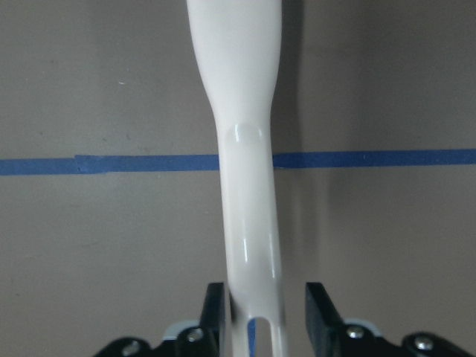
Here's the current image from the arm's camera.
* **horizontal and vertical gripper correction for the white brush handle at pixel (235, 33):** Left by 14 mm, up by 122 mm.
